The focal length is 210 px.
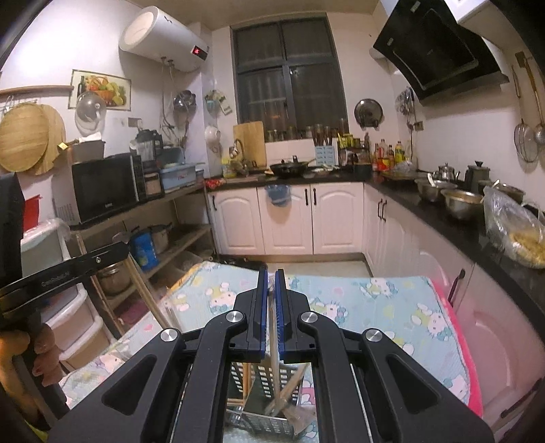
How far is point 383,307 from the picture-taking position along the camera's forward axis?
1.413 ft

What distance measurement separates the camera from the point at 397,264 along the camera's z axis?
86.9 cm

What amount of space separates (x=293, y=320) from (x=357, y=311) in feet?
1.44

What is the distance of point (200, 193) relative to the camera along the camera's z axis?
167.5cm

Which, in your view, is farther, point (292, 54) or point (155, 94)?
point (292, 54)

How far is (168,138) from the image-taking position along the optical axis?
1.64m

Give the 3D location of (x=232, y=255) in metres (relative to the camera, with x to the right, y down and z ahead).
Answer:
(-0.342, 0.283, 1.852)

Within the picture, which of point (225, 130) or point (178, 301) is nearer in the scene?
point (178, 301)

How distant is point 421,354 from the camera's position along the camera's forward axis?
0.882 feet

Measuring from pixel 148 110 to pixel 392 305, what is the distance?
1.96 metres

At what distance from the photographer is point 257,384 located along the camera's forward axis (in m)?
0.22

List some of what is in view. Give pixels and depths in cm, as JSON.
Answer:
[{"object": "cloth-covered table", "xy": [375, 307], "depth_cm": 43.8}]

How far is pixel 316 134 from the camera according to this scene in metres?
1.91

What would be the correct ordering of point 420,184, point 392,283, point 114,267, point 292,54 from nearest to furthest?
point 392,283, point 420,184, point 114,267, point 292,54

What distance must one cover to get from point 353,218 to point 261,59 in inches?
78.54

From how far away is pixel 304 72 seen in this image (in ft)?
5.88

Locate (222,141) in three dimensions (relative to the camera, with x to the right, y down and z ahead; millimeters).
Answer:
(-507, -873, 2059)

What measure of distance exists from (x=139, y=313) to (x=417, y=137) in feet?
7.47
